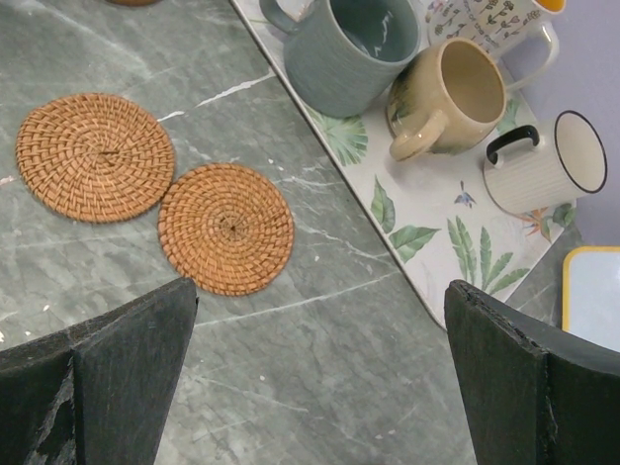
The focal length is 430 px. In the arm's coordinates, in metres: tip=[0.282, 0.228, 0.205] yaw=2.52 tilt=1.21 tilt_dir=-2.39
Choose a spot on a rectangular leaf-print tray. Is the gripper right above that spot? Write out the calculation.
Rectangular leaf-print tray: at (455, 237)
Where the gripper would land: (205, 329)
Gap right in the image ≈ 0.247 m
Gap up in the image ≈ 0.103 m
Image right, in the arm's axes = (cos(yaw), sin(yaw)) = (cos(2.52), sin(2.52)) = (-0.813, 0.582)
Image up, in the arm's axes = (-sin(yaw), cos(yaw)) = (-0.582, -0.813)
Move = gap right · image right + gap up · image up = 0.247 · (-0.813, 0.582) + 0.103 · (-0.582, -0.813) = (-0.261, 0.060) m
Goal = tip + move = (0.282, 0.228) + (-0.261, 0.060) = (0.021, 0.288) m
Distance to move = √((-0.261)² + 0.060²) = 0.268 m
Lined up (within 0.02 m)? 0.268 ≥ 0.02, so no
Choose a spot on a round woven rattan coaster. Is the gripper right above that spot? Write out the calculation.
Round woven rattan coaster: at (93, 143)
Where the gripper would land: (205, 329)
Gap right in the image ≈ -0.092 m
Gap up in the image ≈ 0.125 m
Image right, in the arm's axes = (cos(yaw), sin(yaw)) = (cos(2.52), sin(2.52)) = (-0.813, 0.582)
Image up, in the arm's axes = (-sin(yaw), cos(yaw)) = (-0.582, -0.813)
Move = gap right · image right + gap up · image up = -0.092 · (-0.813, 0.582) + 0.125 · (-0.582, -0.813) = (0.002, -0.155) m
Goal = tip + move = (0.282, 0.228) + (0.002, -0.155) = (0.284, 0.073) m
Distance to move = √(0.002² + (-0.155)²) = 0.155 m
Lined up (within 0.02 m)? 0.155 ≥ 0.02, so no
